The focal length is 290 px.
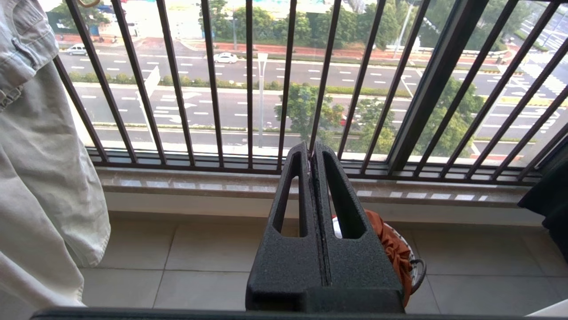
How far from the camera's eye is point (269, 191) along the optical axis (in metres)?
1.34

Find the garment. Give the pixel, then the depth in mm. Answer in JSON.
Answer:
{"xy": [393, 249], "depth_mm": 975}
